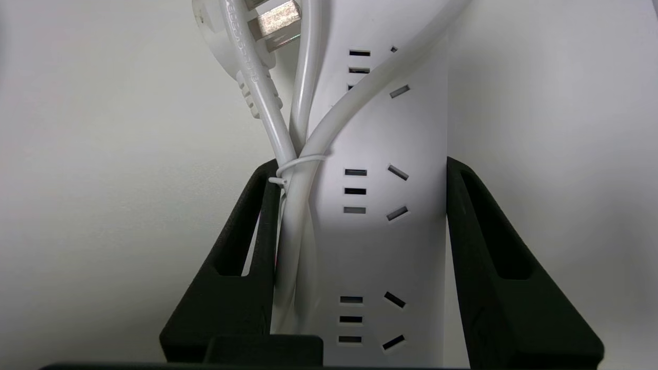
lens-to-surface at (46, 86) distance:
6 in
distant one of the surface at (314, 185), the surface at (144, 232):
the surface at (144, 232)
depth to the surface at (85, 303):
6 in
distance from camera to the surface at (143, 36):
7 in
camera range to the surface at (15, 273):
6 in
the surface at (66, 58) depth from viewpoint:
7 in
